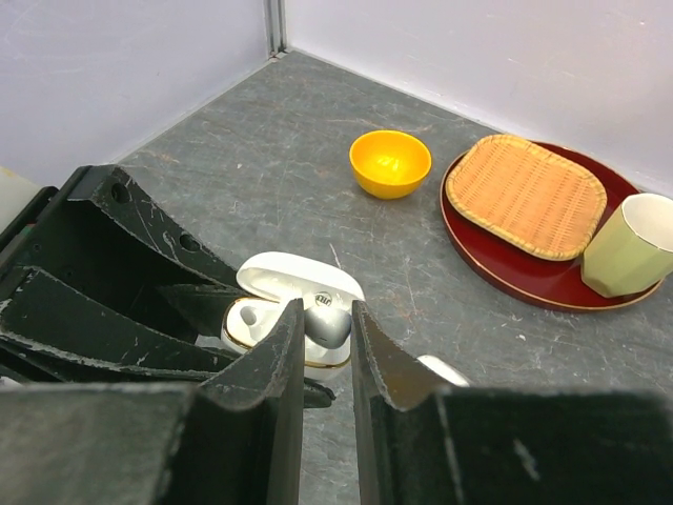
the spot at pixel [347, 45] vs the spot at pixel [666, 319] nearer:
the spot at pixel [666, 319]
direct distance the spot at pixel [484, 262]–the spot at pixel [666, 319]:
22.2 centimeters
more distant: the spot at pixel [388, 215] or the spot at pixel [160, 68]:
the spot at pixel [160, 68]
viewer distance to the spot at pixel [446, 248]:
54.1 centimeters
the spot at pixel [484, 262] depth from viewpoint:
52.1 centimeters
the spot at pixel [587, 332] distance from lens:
47.5 centimeters
